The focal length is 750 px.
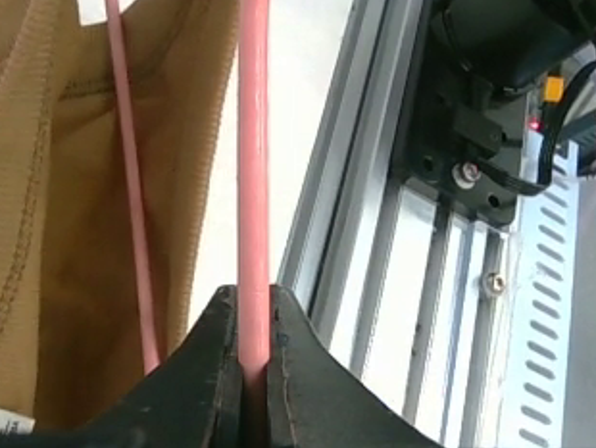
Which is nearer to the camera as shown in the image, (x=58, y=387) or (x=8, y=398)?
(x=8, y=398)

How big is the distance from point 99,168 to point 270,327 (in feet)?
0.41

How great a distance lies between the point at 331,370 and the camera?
10.2cm

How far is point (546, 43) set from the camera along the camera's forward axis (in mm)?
356

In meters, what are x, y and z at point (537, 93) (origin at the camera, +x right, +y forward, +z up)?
(0.131, 0.420, 0.072)

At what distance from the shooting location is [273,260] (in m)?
0.31

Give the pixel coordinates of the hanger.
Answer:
(254, 95)

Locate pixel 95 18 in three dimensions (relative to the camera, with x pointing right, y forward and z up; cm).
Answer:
(-8.2, 29.7, 8.3)

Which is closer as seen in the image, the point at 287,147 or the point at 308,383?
the point at 308,383

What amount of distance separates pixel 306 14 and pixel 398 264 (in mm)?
128

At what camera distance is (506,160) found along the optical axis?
0.38 m

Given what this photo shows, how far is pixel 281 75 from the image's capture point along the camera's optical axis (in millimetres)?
342

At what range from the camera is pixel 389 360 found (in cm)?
32.2

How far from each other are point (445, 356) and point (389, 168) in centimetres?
9.0

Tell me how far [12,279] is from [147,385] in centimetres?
8.5

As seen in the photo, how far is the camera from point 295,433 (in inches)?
3.15

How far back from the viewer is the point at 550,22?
346mm

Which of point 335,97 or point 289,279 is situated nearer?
point 289,279
